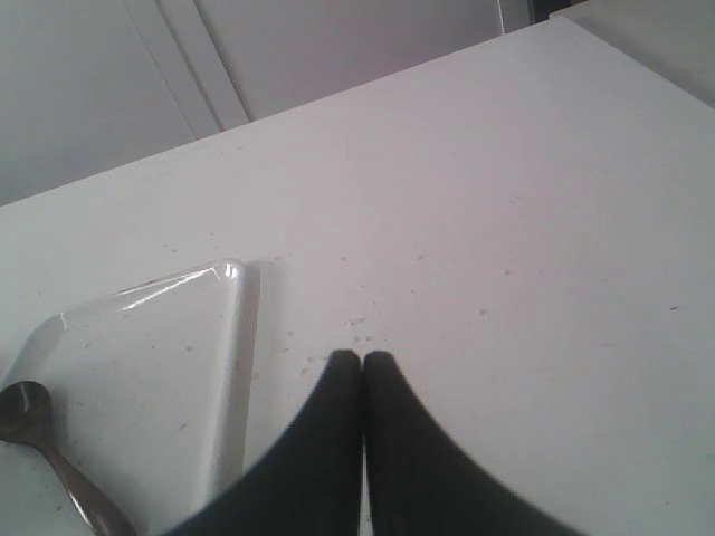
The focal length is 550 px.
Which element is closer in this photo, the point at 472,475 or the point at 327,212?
the point at 472,475

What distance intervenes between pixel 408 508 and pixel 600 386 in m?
0.256

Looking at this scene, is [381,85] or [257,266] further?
[381,85]

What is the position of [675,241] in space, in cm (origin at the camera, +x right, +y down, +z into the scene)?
(19.7, -0.1, 34.3)

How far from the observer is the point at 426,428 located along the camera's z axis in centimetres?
8.2

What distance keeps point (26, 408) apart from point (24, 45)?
896 millimetres

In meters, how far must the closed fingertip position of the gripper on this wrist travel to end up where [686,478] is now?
0.197

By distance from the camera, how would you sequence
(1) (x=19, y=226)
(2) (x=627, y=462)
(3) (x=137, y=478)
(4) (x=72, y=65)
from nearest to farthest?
(2) (x=627, y=462)
(3) (x=137, y=478)
(1) (x=19, y=226)
(4) (x=72, y=65)

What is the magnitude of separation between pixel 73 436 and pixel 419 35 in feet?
3.202

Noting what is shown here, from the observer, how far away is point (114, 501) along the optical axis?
0.318 m

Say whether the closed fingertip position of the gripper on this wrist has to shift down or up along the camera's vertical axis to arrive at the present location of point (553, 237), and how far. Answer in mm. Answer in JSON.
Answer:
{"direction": "up", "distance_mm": 36}

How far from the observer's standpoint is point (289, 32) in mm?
1084

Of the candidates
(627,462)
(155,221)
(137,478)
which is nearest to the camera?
(627,462)

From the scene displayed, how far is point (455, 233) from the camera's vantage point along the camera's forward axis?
0.415 metres

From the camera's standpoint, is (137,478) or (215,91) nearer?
(137,478)

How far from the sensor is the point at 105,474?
33.5cm

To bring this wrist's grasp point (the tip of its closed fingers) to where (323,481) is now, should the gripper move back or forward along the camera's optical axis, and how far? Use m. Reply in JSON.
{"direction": "back", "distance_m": 0.053}

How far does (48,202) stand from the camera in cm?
72.6

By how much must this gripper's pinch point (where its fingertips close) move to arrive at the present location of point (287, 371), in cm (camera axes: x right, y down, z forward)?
(-4.4, 5.1, 23.6)

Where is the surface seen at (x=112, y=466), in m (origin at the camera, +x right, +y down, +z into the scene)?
(-0.148, 0.136, 0.338)

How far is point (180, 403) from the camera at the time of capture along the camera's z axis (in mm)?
362

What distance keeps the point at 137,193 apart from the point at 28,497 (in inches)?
15.41

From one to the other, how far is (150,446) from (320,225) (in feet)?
0.729

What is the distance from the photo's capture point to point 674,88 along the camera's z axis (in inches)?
18.89

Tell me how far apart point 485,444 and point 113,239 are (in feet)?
1.489

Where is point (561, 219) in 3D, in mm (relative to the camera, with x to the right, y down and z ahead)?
(145, -17, 392)

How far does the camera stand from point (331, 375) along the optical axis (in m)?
0.099
